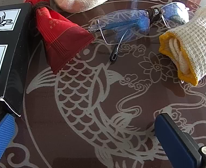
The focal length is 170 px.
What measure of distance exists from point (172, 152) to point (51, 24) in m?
0.135

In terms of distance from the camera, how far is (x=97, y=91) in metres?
0.134

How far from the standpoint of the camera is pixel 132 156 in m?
0.110

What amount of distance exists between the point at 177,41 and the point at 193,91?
0.164 ft

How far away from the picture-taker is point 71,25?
0.128m

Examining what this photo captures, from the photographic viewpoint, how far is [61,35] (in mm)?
126

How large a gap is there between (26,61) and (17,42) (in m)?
0.026

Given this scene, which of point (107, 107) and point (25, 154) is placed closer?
point (25, 154)

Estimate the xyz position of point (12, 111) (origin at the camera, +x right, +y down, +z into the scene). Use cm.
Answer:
(-6.4, 2.1, 10.2)

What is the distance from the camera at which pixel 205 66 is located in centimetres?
12.7

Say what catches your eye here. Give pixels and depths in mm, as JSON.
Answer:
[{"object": "folded cloth", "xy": [204, 44], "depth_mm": 127}, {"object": "red packet", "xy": [61, 39], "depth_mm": 126}]

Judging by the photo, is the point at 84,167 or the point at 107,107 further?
the point at 107,107

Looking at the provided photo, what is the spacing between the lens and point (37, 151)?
104 mm

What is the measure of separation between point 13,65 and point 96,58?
2.99 inches

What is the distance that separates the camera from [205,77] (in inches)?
5.90

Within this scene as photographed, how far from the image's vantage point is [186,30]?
134mm

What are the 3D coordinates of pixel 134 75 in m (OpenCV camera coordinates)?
(0.029, -0.008, 0.145)
